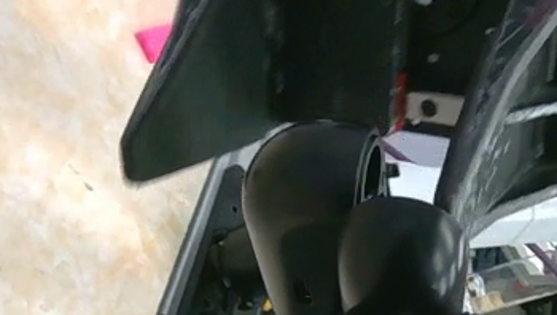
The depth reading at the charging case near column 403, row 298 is 127 millimeters.
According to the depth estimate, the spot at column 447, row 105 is 218 millimeters from the camera.
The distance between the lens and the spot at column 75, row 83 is 503 millimeters.
